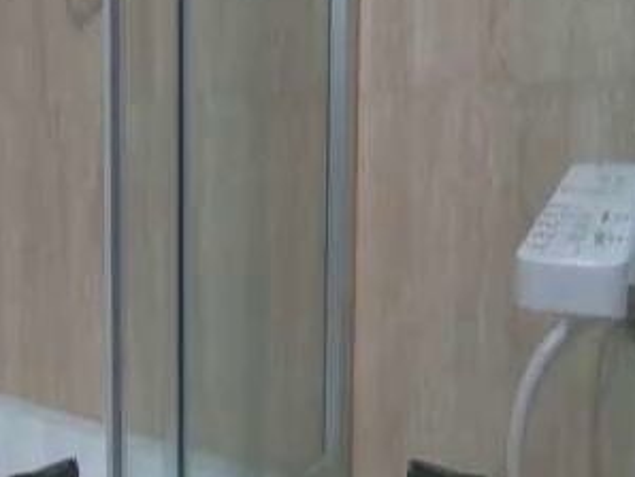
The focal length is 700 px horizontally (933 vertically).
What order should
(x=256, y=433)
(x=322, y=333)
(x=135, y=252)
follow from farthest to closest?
(x=322, y=333)
(x=256, y=433)
(x=135, y=252)

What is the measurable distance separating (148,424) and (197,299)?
0.114 metres

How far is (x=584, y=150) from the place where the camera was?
0.963m

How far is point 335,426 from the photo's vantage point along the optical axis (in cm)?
107.6

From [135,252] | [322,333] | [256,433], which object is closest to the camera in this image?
[135,252]

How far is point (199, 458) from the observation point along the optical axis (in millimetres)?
766

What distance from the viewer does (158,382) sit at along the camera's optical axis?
717 millimetres

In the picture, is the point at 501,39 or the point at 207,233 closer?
the point at 207,233

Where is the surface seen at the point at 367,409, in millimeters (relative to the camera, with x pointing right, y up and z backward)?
(74, -196, -1087)

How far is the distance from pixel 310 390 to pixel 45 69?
2.327ft

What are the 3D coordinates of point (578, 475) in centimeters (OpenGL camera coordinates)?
(34.7, -24.0, -99.5)

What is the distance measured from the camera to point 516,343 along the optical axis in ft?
3.303

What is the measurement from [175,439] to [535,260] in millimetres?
415

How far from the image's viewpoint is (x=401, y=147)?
104.7 centimetres

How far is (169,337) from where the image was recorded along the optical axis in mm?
720

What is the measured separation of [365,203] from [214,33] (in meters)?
0.368

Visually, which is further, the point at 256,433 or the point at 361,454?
the point at 361,454

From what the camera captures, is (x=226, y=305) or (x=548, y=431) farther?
(x=548, y=431)

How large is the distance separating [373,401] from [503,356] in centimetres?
19.5

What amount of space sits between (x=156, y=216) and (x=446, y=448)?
0.553m

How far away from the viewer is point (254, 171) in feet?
2.982

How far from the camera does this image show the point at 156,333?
2.333 feet

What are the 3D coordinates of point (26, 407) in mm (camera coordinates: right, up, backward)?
(-594, -259, -1346)
